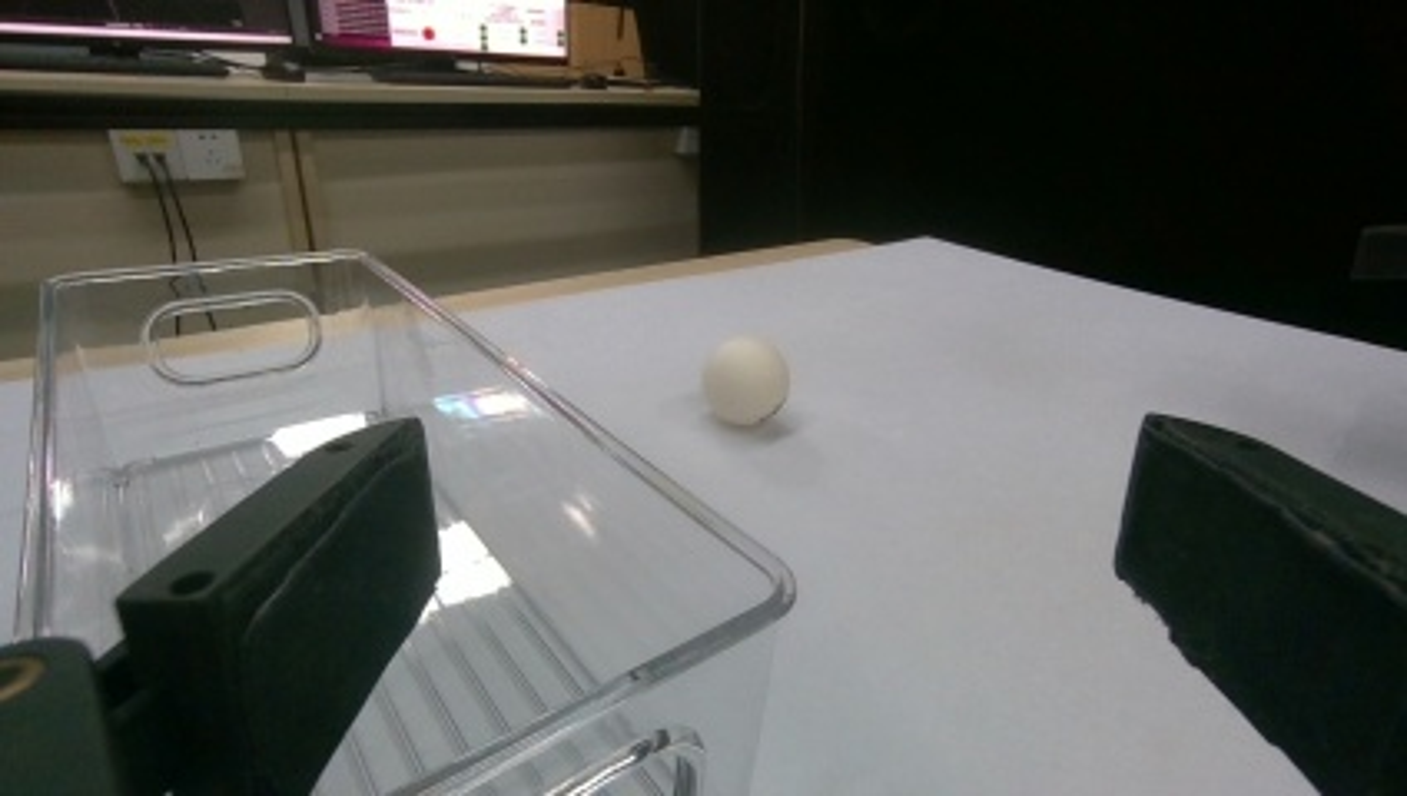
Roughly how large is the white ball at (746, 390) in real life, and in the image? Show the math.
True size ≈ 3.9 cm
Edge pixels: (746, 336), (746, 422)
Size in the image = 422 − 336 = 86 px
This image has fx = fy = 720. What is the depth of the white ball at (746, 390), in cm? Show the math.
Distance from the camera = focal length × true size / size in the image = 720 × 3.9 / 86 = 32.7 cm
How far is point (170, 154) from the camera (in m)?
1.196
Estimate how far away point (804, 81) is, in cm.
139.6
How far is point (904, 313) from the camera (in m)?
0.494
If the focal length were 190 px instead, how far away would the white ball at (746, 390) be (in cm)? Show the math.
Distance from the camera = focal length × true size / size in the image = 190 × 3.9 / 86 = 8.6 cm
